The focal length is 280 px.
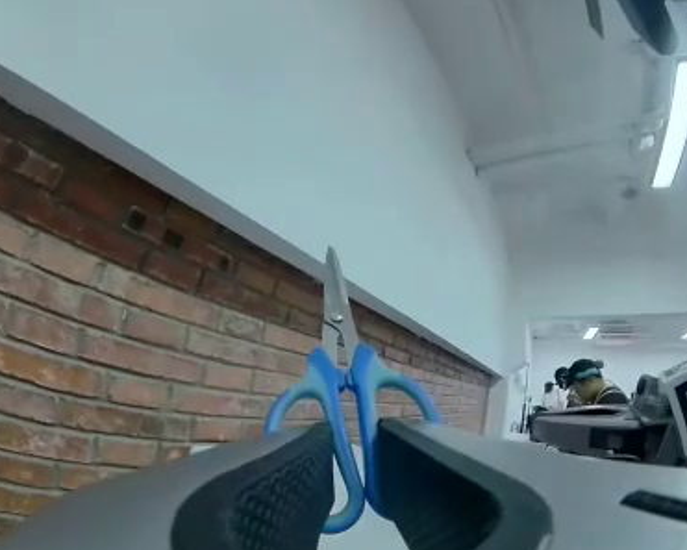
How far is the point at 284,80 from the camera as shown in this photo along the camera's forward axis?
563mm

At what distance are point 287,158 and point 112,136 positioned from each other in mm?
330

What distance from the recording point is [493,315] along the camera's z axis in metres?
2.171

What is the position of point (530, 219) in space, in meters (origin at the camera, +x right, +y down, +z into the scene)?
(2.256, -0.695, 2.987)

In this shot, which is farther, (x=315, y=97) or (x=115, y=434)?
(x=315, y=97)

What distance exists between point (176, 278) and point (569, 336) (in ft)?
20.962

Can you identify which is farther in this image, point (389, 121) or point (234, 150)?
point (389, 121)

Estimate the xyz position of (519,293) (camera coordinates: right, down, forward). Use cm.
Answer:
(210.9, 20.7, 301.4)

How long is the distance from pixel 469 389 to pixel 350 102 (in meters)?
2.210

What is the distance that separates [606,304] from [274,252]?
3471 millimetres

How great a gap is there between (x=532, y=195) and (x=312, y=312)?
2.955 meters

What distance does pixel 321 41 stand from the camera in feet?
2.210

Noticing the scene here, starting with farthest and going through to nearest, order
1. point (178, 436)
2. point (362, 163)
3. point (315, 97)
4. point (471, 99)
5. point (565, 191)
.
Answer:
point (565, 191), point (471, 99), point (362, 163), point (315, 97), point (178, 436)

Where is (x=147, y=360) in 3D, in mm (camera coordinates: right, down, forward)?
(-365, 154, 445)

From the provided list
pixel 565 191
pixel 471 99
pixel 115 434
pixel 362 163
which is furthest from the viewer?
pixel 565 191

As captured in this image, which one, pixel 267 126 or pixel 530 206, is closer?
pixel 267 126

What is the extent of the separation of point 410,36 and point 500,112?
1.050 meters

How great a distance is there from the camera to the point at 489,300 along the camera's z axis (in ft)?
6.769

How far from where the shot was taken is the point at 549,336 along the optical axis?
4731 mm

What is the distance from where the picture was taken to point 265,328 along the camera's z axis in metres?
0.658

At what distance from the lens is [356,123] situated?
2.543ft

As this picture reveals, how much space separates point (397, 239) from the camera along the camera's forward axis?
2.982 feet

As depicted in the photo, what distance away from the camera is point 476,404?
7.435 ft
